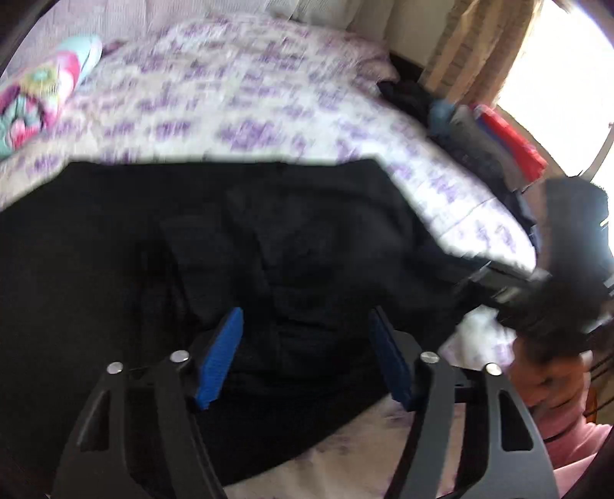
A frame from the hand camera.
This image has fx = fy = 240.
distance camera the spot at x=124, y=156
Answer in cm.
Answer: Approx. 16.1 cm.
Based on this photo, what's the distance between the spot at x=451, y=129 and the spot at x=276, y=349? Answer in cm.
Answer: Approx. 53.1 cm.
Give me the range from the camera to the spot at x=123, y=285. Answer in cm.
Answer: Approx. 10.1 cm.
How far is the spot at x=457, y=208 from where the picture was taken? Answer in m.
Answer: Approx. 0.280 m.
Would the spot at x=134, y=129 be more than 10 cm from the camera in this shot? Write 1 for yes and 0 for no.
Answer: 1
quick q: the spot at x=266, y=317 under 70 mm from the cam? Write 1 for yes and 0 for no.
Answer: 0
